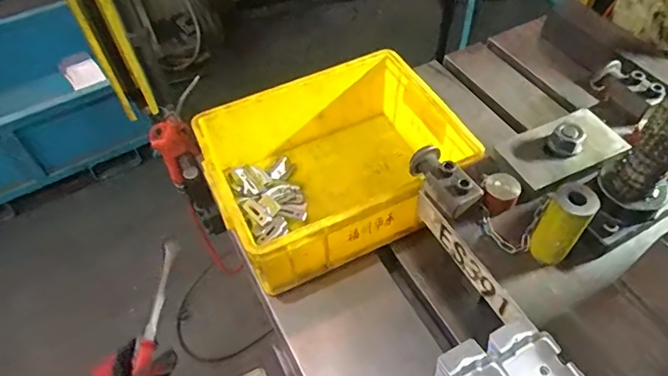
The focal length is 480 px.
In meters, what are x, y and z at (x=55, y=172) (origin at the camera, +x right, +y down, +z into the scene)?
(-1.188, -0.064, 2.029)

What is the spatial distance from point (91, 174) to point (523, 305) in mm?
2078

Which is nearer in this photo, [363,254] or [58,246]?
[363,254]

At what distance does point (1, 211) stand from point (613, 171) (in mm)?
2260

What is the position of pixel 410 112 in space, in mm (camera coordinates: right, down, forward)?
(119, -118, 743)

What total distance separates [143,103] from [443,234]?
0.525 m

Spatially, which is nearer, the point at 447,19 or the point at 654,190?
the point at 654,190

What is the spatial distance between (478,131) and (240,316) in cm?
114.8

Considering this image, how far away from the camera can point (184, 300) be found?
5.488 ft

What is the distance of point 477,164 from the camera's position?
61.5cm

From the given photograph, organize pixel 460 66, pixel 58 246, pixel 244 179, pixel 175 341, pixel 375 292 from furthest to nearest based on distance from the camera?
pixel 58 246, pixel 175 341, pixel 460 66, pixel 244 179, pixel 375 292

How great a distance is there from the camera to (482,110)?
2.803ft

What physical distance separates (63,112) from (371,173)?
1.485 metres

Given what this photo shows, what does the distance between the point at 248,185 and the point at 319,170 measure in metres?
0.116

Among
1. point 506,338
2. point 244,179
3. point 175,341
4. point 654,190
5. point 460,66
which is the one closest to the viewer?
point 506,338

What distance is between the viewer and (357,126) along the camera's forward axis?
0.828m

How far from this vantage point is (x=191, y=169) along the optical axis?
79.9 cm

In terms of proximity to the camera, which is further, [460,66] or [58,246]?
[58,246]

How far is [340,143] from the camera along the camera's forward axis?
0.808 metres

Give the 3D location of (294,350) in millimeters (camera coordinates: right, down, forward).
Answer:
(-51, 211, 618)

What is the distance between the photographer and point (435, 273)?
664 millimetres

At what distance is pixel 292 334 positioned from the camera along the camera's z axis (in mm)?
631

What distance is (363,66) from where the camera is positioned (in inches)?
30.00
